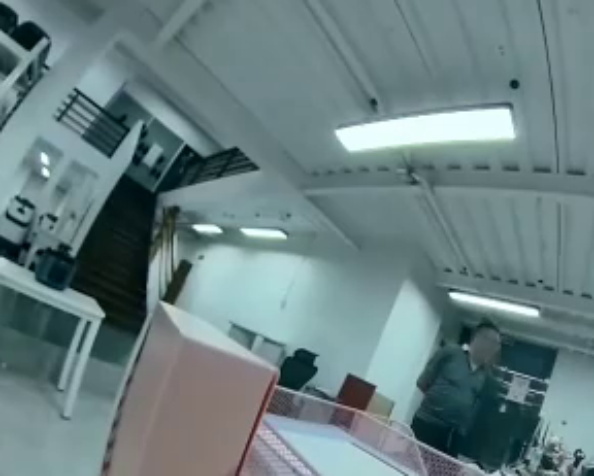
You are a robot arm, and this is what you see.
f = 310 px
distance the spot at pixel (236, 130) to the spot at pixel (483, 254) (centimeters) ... 291.9
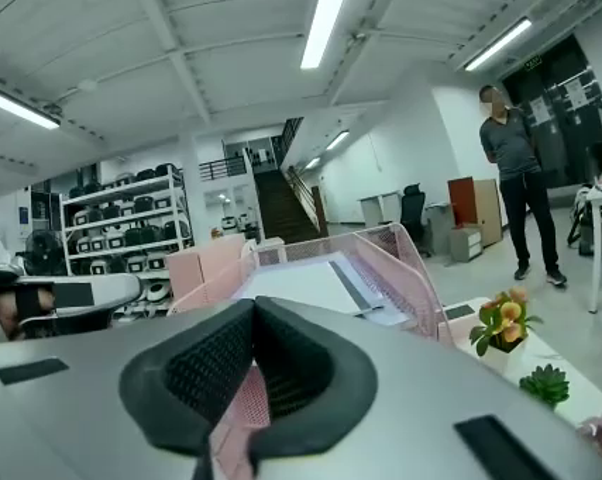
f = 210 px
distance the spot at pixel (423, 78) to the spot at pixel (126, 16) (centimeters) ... 374.2
